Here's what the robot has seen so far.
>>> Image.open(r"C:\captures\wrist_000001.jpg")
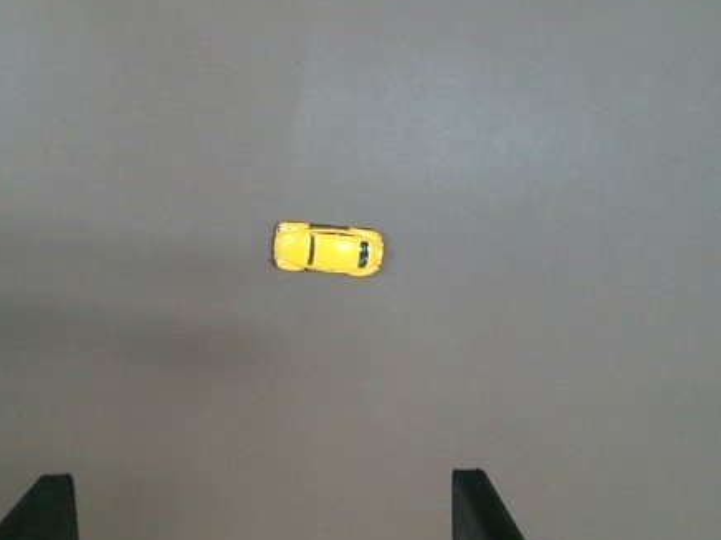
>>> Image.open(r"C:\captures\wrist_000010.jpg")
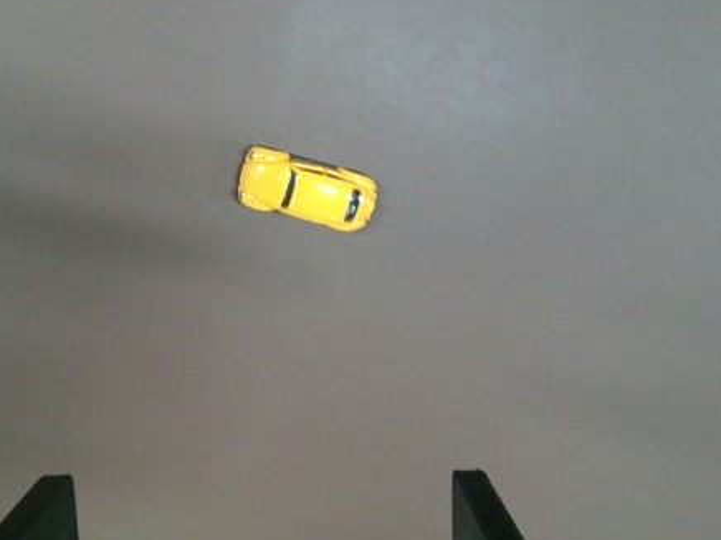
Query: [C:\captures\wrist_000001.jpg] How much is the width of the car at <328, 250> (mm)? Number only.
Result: 44
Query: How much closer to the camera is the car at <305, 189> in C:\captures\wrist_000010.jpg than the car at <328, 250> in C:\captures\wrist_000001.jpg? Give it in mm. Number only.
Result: 135
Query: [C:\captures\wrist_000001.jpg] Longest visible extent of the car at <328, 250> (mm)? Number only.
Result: 107
